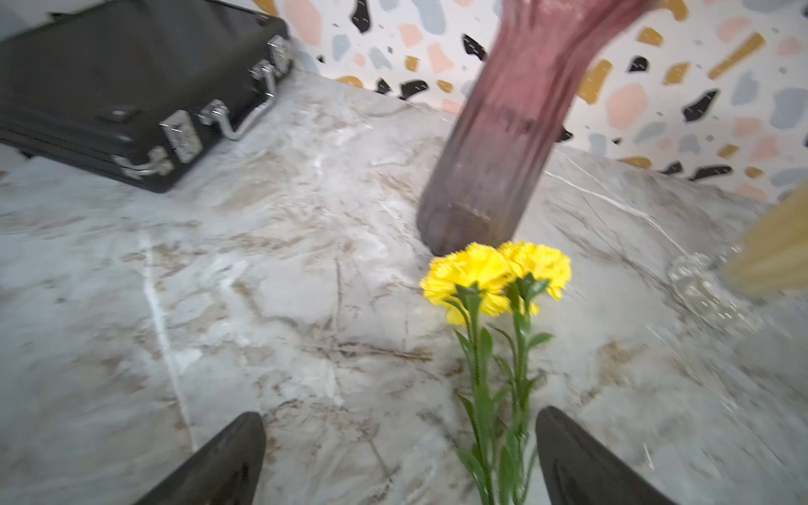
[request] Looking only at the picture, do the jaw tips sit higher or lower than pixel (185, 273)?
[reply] Lower.
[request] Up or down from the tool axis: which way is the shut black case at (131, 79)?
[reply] Up.
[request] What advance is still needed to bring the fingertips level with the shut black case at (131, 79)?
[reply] 10.1in.
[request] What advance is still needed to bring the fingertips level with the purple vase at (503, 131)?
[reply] 6.2in.
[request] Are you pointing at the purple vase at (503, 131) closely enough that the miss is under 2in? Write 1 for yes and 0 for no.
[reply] 0
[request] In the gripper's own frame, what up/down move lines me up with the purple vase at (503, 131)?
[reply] 3.0in up.
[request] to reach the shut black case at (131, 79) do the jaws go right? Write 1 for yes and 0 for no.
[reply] 0
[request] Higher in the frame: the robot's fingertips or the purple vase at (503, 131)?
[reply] The purple vase at (503, 131).
